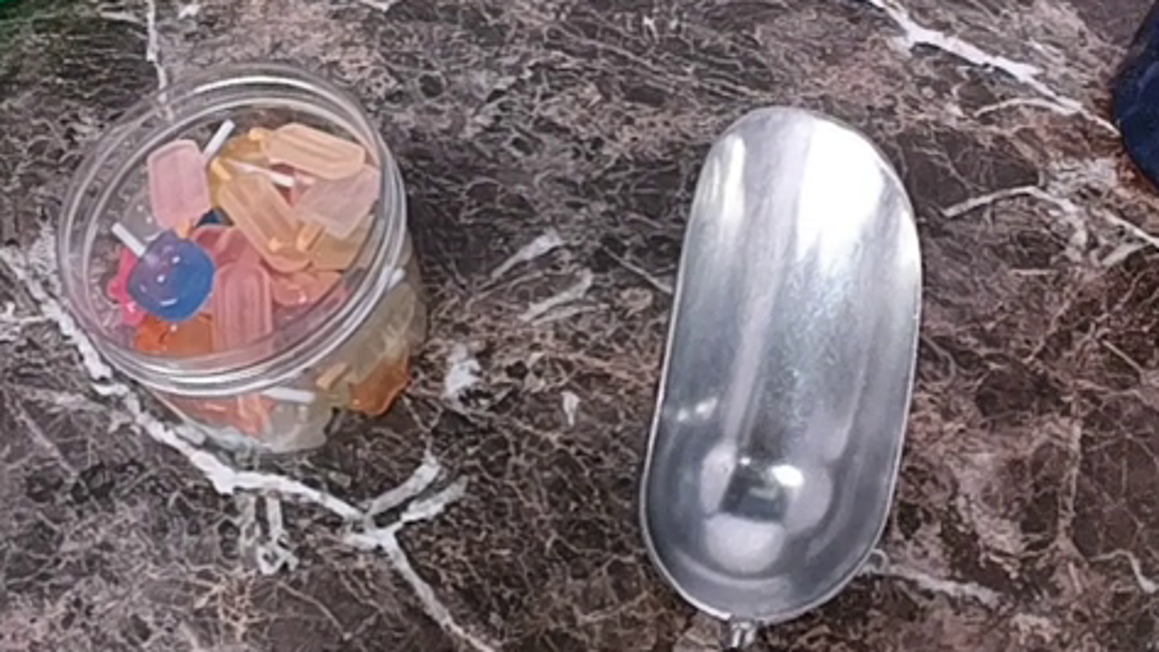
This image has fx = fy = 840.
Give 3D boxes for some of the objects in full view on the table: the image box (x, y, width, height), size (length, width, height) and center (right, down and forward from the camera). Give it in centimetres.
- metal scoop: [642, 108, 279, 534], [10.5, 5.7, 6.5], [4.6, 1.5, 19.1] cm
- clear plastic jar: [56, 64, 370, 387], [8.8, 8.2, 6.1], [-8.3, -1.5, 20.2] cm

